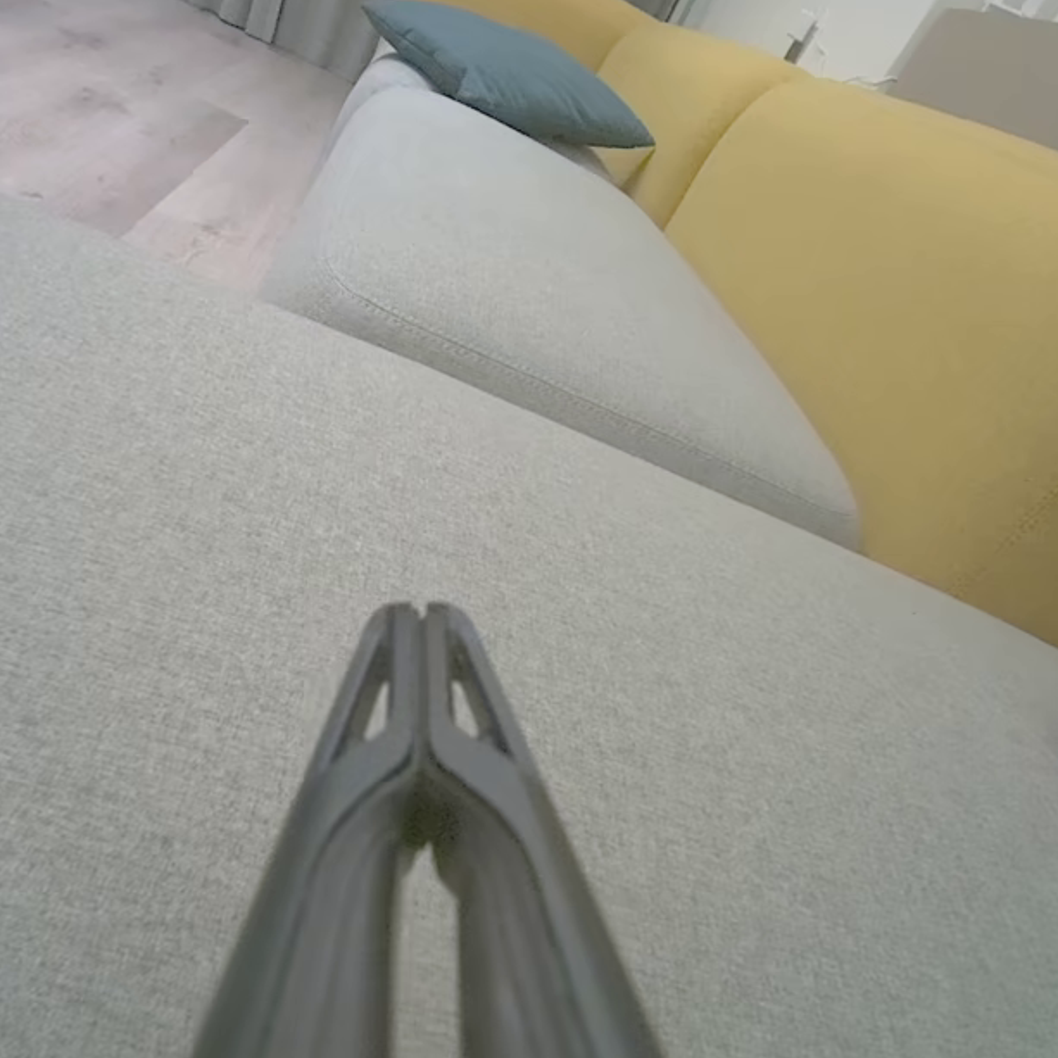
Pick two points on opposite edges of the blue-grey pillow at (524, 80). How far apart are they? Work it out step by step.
True size: about 65.4 cm
Edge pixels: (366, 3), (651, 142)
Size in pixels = sqrt((651 - 366)^2 + (142 - 3)^2) = 317 px
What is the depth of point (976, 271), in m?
0.795
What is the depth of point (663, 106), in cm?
179.8
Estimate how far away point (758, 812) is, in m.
0.275
